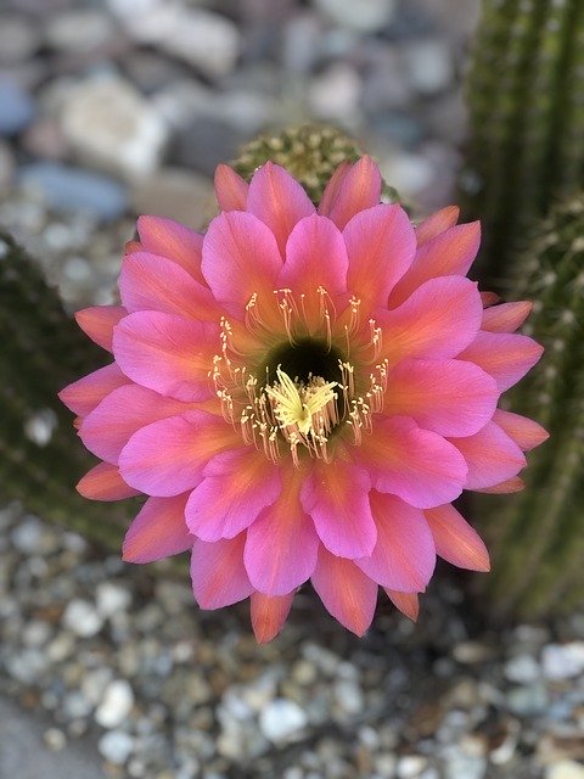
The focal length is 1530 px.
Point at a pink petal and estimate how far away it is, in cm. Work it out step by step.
Location: (281, 543)
Endpoints: (273, 594), (293, 472)
Size in the image = sqrt((293 - 273)**2 + (594 - 472)**2) = 124 px
Physical size ~ 3.3 cm
Depth = focal length * physical size / size in the image = 1530 * 3.3 / 124 = 40.7 cm
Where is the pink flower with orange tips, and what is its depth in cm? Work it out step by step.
Location: (305, 394)
Endpoints: (79, 424), (535, 362)
Size in the image = sqrt((535 - 79)**2 + (424 - 362)**2) = 460 px
Physical size ~ 12.6 cm
Depth = focal length * physical size / size in the image = 1530 * 12.6 / 460 = 41.9 cm
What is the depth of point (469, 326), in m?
0.406
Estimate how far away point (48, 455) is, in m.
0.588
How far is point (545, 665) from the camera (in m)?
0.654
